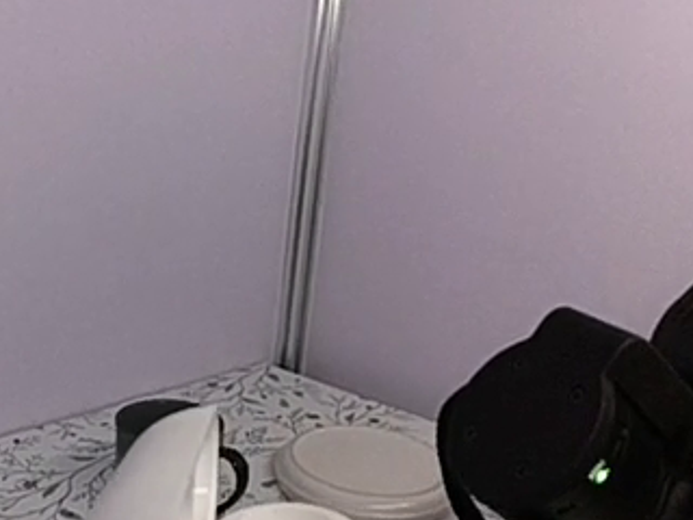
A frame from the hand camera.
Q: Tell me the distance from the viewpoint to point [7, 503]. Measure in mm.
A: 559
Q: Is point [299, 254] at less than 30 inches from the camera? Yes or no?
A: no
